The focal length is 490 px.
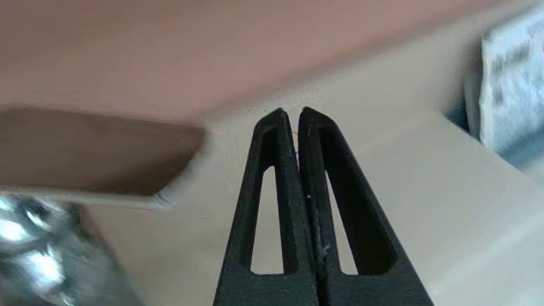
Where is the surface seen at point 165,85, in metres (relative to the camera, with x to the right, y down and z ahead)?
(-0.059, -0.037, 0.266)

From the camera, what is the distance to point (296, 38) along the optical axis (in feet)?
0.987

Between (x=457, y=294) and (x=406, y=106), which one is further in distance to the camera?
(x=406, y=106)

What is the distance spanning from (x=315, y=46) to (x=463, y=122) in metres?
0.175

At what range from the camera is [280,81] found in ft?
1.023

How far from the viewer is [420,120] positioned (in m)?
0.393

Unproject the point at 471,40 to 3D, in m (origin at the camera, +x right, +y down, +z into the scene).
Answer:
(0.148, -0.085, 0.379)

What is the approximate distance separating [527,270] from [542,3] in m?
0.216

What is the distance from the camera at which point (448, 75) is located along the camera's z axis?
1.260 feet

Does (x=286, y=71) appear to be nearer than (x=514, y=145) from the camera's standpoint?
Yes

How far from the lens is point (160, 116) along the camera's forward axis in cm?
27.6

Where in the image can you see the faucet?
(52,225)

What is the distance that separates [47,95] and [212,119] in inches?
3.83

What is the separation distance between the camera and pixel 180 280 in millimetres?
302

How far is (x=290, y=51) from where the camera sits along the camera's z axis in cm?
30.3

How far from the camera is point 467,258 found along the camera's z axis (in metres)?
0.310

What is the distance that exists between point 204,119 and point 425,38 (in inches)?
6.74

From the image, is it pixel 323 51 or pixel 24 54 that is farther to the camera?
pixel 323 51
